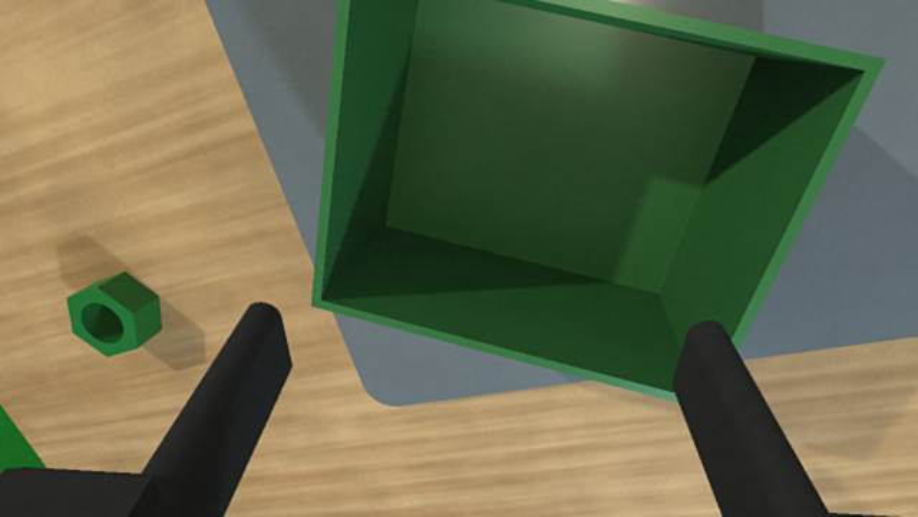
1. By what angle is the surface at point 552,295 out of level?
90°.
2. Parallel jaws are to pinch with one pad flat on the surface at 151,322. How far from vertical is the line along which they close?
90°.
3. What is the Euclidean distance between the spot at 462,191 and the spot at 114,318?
0.183m.
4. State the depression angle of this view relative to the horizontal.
65°.
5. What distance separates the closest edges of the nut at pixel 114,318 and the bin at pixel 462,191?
0.117m.
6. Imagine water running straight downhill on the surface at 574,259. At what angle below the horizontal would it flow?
0°.
